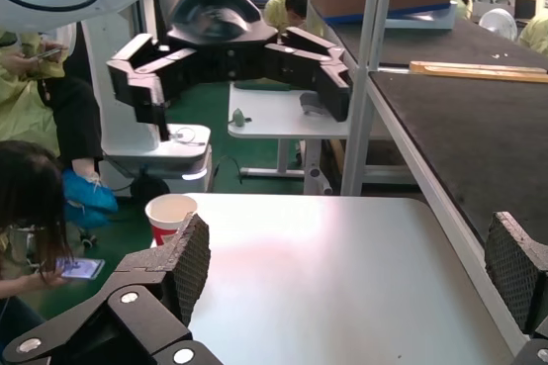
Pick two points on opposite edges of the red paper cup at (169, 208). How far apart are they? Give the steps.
Physical size ≈ 7.7 cm
Edge pixels: (152, 230), (181, 195)
Size in pixels = sqrt((181 - 152)^2 + (230 - 195)^2) = 45 px
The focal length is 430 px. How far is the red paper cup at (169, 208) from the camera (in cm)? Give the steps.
Depth = focal length * physical size / size in pixels = 430 * 7.7 / 45 = 73.6 cm
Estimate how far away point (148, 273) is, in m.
0.111
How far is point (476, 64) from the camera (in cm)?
118.8
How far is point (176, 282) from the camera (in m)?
0.115
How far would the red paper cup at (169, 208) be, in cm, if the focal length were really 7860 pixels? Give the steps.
Depth = focal length * physical size / size in pixels = 7860 * 7.7 / 45 = 1344.9 cm
